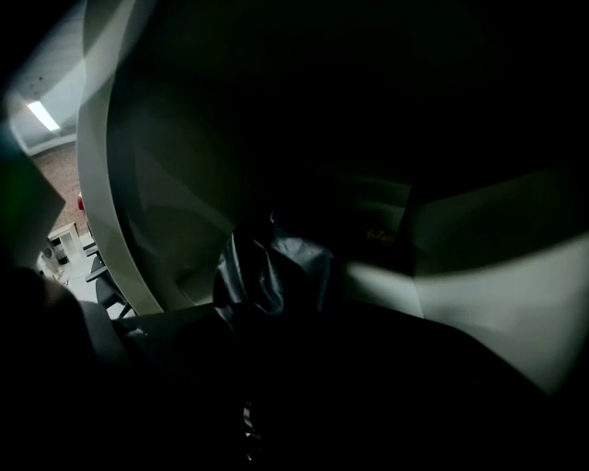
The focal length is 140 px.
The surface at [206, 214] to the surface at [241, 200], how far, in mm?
roughly 59 mm
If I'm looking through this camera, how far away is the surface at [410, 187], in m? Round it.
roughly 0.24 m
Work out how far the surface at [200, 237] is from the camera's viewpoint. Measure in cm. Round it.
roughly 16 cm
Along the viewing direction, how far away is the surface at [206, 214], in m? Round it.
roughly 0.16 m
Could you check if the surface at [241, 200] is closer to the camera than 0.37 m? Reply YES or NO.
YES
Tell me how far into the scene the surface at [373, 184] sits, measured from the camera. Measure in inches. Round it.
roughly 11 in
